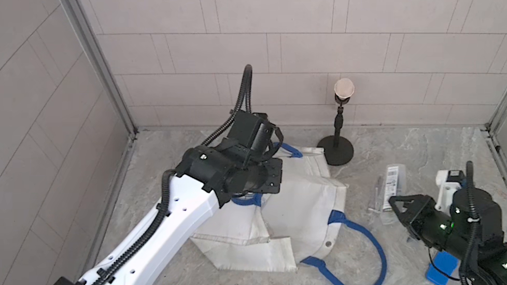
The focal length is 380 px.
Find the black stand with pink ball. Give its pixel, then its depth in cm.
(343, 88), 94.8 cm
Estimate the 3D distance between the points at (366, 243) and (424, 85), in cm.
51.7
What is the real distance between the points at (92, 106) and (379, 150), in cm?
82.8
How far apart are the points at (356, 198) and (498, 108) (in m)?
0.562
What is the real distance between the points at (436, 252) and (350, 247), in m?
0.210
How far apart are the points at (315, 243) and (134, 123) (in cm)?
72.5
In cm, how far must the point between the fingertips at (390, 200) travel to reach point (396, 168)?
7.5
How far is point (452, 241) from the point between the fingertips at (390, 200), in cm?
16.7
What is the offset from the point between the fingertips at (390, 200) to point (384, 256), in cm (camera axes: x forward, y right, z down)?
15.9, 2.4, 15.3
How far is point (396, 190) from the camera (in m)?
0.774
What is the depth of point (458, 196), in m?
0.597
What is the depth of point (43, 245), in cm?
85.3
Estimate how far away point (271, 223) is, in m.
0.965
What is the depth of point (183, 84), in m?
1.138
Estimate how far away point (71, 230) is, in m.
0.931
